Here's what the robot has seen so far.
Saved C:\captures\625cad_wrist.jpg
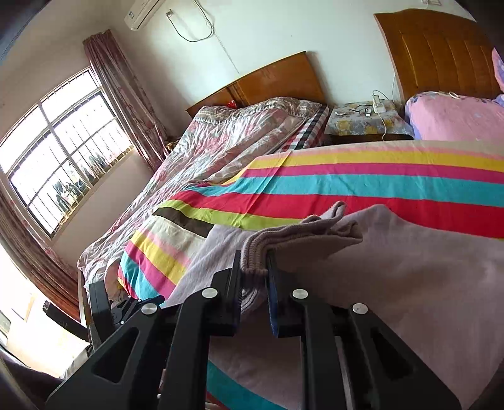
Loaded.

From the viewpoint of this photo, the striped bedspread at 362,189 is thirty-two centimetres away.
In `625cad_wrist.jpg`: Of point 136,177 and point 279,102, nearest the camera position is point 279,102.
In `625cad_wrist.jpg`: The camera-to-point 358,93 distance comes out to one hundred twelve centimetres.
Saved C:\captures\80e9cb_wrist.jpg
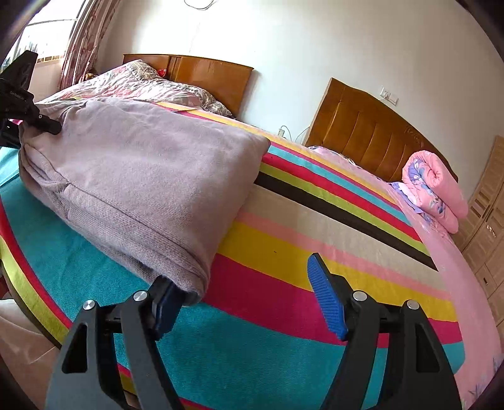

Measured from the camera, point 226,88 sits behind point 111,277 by one hundred thirty-one centimetres.
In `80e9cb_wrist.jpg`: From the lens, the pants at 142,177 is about eleven centimetres away.
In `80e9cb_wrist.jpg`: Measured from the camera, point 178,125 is eighteen centimetres away.
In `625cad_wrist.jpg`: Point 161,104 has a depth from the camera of two hundred fourteen centimetres.
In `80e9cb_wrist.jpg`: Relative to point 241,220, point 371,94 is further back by one hundred two centimetres.
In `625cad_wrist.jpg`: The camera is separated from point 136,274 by forty-seven centimetres.
